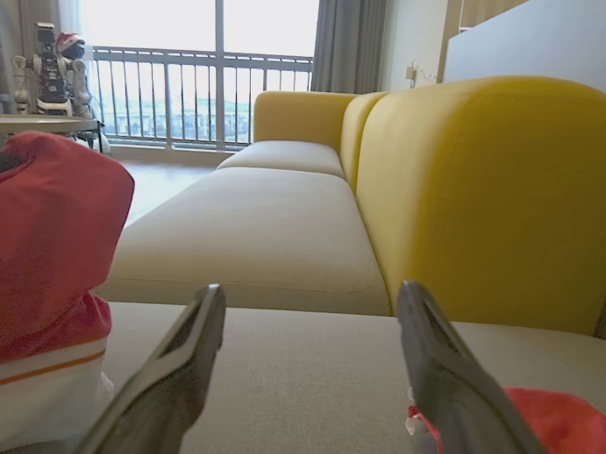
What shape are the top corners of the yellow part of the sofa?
Smoothly rounded

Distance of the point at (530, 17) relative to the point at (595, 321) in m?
About 0.784 m

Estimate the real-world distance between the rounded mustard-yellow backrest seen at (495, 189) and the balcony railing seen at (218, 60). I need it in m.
About 3.906 m

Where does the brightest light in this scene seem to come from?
The brightest light comes from the large window at the back of the room.

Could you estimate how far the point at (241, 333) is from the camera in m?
About 0.465 m

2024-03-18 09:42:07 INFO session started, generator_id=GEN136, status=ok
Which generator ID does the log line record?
The log line records the generator ID GEN136.

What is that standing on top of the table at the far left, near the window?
It looks like a small robot in white and black.

